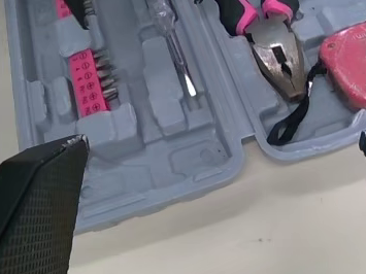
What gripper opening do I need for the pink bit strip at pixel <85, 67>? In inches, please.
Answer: 0.7 inches
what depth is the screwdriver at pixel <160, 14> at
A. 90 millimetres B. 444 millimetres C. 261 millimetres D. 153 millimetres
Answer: C.
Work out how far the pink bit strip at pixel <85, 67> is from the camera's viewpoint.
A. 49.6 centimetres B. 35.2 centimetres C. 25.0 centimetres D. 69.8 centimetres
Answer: C.
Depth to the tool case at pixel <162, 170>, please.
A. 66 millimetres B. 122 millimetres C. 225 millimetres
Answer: C.
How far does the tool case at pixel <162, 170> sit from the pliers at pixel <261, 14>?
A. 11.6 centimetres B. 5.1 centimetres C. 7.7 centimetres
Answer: A.
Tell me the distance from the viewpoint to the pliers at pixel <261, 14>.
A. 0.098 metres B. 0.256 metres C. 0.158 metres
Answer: B.
